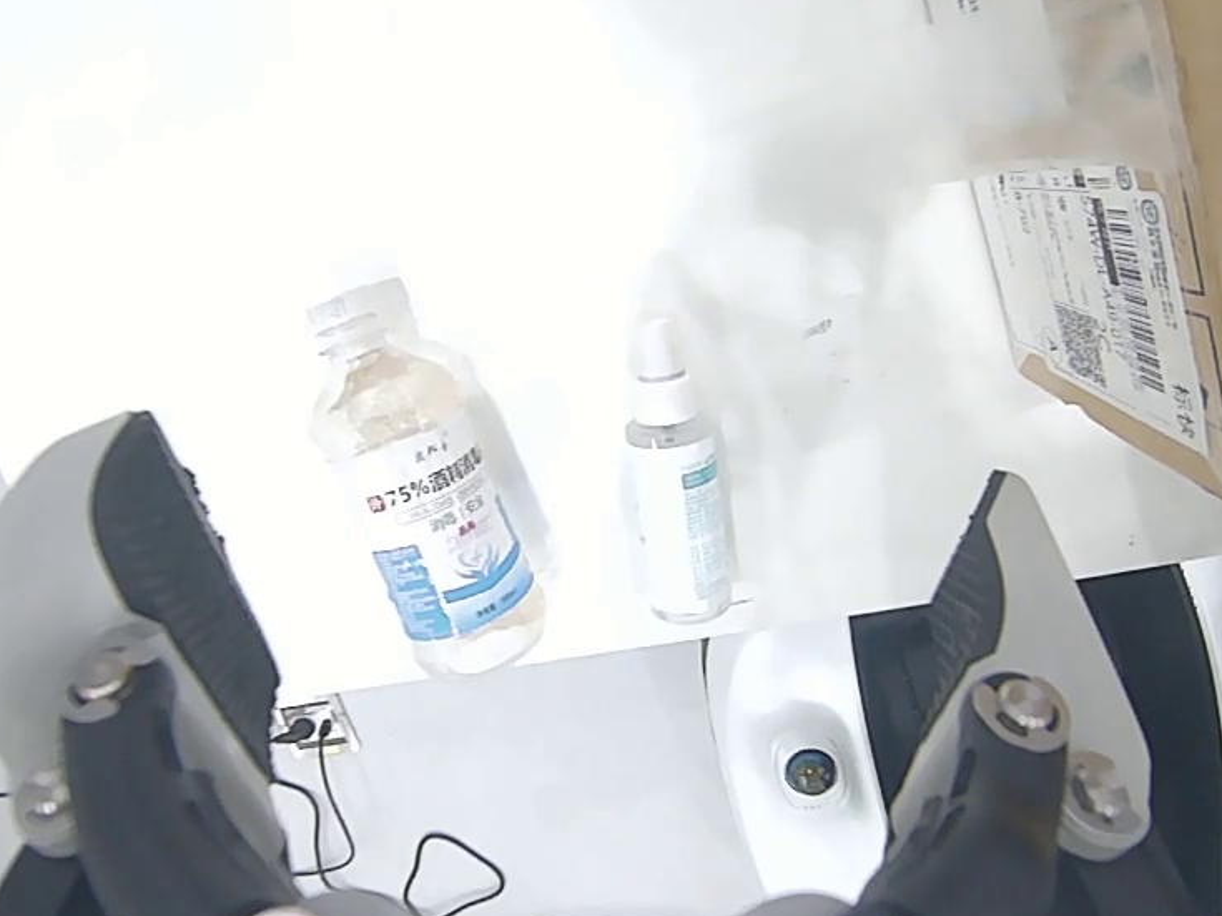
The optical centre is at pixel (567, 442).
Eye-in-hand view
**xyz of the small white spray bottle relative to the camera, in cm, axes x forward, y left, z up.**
[34.8, -4.5, -2.9]

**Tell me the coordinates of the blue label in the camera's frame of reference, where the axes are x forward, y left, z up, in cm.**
[33.6, 6.4, -2.8]

